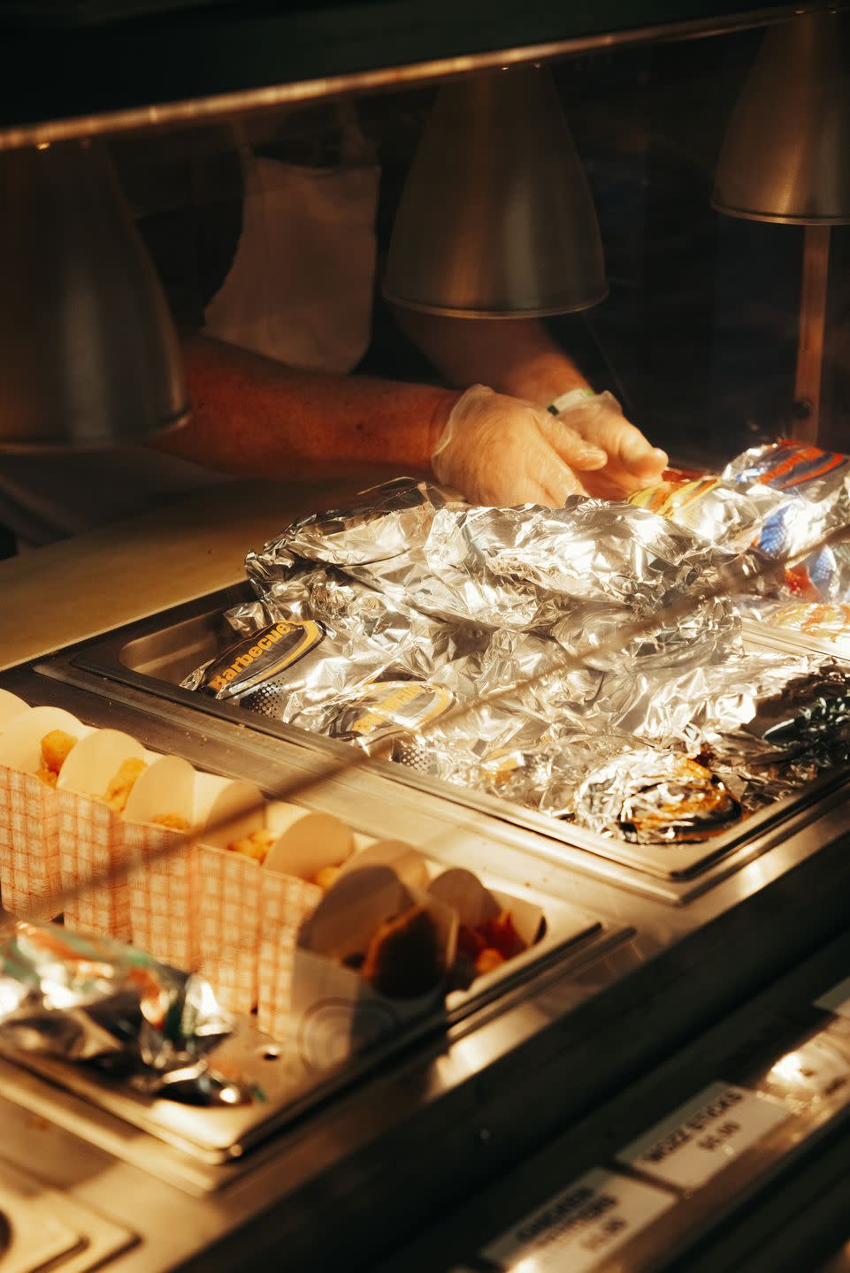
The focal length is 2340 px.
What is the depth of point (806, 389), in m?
2.49
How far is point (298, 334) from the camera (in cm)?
205.4
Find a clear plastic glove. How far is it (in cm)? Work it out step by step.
Position in the image: (511, 452)
Opposite edges: (441, 437), (601, 468)
Size in pixels = sqrt((601 - 441)**2 + (468 - 437)**2) = 163 px
Physical size ~ 15.3 cm
Depth = focal length * physical size / size in pixels = 2340 * 15.3 / 163 = 219.6 cm
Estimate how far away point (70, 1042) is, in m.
1.51
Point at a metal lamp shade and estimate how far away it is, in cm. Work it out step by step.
Position in the image: (496, 207)
Opposite edges: (491, 316), (503, 72)
Size in pixels = sqrt((503 - 491)**2 + (316 - 72)**2) = 244 px
Physical size ~ 19.1 cm
Depth = focal length * physical size / size in pixels = 2340 * 19.1 / 244 = 183.2 cm
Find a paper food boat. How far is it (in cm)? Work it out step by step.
Position in the image: (246, 888)
Opposite edges: (225, 1007), (279, 804)
Size in pixels = sqrt((279 - 225)**2 + (1007 - 804)**2) = 210 px
Physical size ~ 14.7 cm
Depth = focal length * physical size / size in pixels = 2340 * 14.7 / 210 = 163.8 cm
